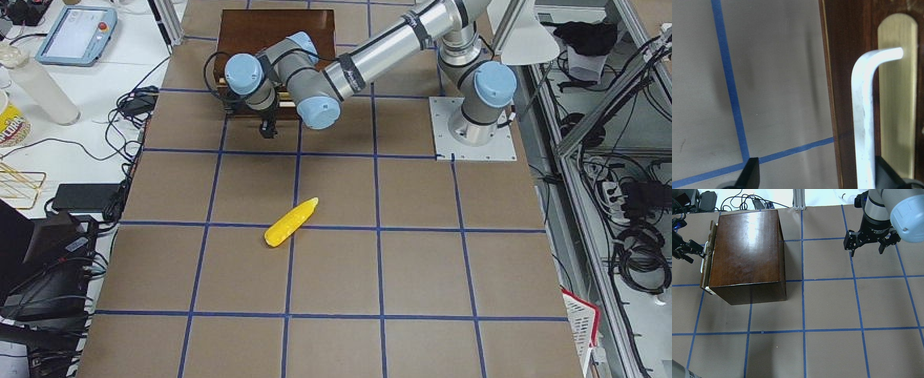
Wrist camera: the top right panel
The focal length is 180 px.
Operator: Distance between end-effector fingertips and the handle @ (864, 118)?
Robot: Around 62mm
